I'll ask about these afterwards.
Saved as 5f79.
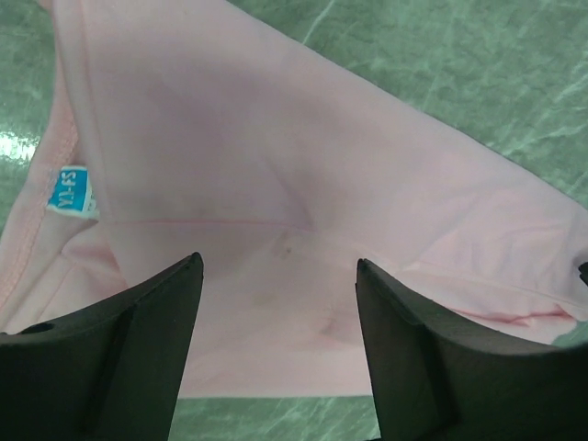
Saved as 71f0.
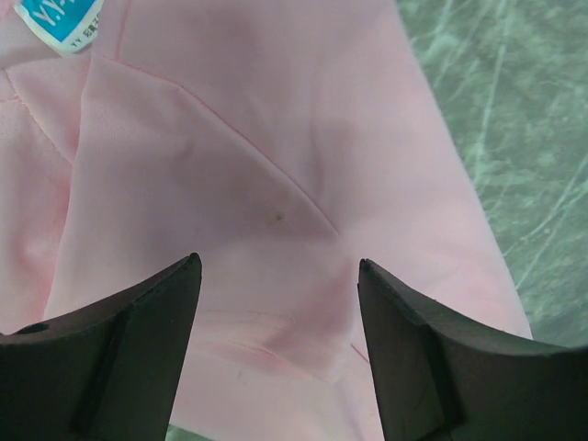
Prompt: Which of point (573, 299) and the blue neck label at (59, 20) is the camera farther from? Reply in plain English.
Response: Comparing the blue neck label at (59, 20) and point (573, 299), the more distant object is point (573, 299).

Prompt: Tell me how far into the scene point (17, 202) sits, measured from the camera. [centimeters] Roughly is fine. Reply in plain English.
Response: Looking through the camera, point (17, 202) is about 13 cm away.

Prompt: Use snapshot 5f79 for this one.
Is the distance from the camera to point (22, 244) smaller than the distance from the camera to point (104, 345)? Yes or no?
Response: no

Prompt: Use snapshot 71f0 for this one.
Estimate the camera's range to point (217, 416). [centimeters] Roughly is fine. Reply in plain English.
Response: The camera sees point (217, 416) at a depth of 22 cm.

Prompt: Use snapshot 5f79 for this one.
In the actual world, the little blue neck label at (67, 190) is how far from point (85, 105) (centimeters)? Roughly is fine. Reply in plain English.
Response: The straight-line distance between the little blue neck label at (67, 190) and point (85, 105) is 4 cm.

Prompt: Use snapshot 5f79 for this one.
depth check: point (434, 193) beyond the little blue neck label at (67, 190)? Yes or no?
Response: yes

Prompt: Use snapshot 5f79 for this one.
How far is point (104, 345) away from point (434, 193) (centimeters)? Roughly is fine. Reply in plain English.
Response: The straight-line distance between point (104, 345) and point (434, 193) is 24 cm.

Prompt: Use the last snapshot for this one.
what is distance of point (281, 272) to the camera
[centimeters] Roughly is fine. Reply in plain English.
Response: Point (281, 272) appears at a camera distance of 19 cm.

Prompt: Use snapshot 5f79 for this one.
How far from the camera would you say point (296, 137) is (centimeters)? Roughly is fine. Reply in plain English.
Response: The image puts point (296, 137) at a depth of 20 cm.

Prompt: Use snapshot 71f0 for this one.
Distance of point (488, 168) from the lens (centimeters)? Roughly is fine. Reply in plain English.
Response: The camera sees point (488, 168) at a depth of 24 cm.

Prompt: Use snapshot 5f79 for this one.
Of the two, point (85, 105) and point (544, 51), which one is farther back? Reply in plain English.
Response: Of point (85, 105) and point (544, 51), the more distant from the viewpoint is point (544, 51).

